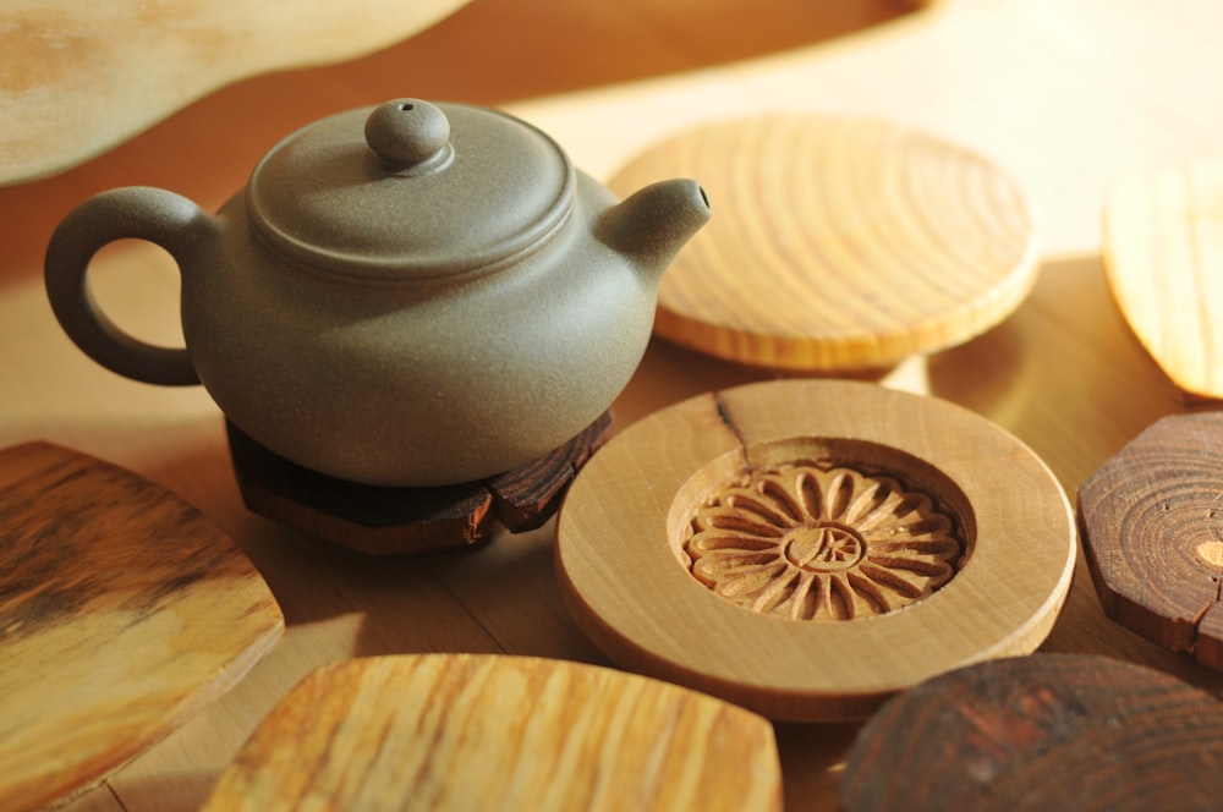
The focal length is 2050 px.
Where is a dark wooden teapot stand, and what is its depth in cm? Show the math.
Location: (409, 506)
Endpoints: (247, 503), (563, 495)
Apparent size = sqrt((563 - 247)**2 + (503 - 495)**2) = 316 px
Real size ~ 6.8 cm
Distance = focal length * real size / apparent size = 2050 * 6.8 / 316 = 44.1 cm
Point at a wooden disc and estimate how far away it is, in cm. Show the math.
Location: (813, 546)
Endpoints: (557, 549), (1074, 542)
Apparent size = sqrt((1074 - 557)**2 + (549 - 542)**2) = 517 px
Real size ~ 10.9 cm
Distance = focal length * real size / apparent size = 2050 * 10.9 / 517 = 43.2 cm
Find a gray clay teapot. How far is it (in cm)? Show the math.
Location: (398, 290)
Endpoints: (50, 300), (657, 285)
Apparent size = sqrt((657 - 50)**2 + (300 - 285)**2) = 607 px
Real size ~ 12.4 cm
Distance = focal length * real size / apparent size = 2050 * 12.4 / 607 = 41.9 cm
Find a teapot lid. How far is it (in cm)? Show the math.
Location: (410, 190)
Endpoints: (246, 199), (574, 182)
Apparent size = sqrt((574 - 246)**2 + (199 - 182)**2) = 328 px
Real size ~ 6.6 cm
Distance = focal length * real size / apparent size = 2050 * 6.6 / 328 = 41.2 cm
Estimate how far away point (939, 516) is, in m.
0.44
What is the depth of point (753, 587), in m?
0.42
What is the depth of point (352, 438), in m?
0.42
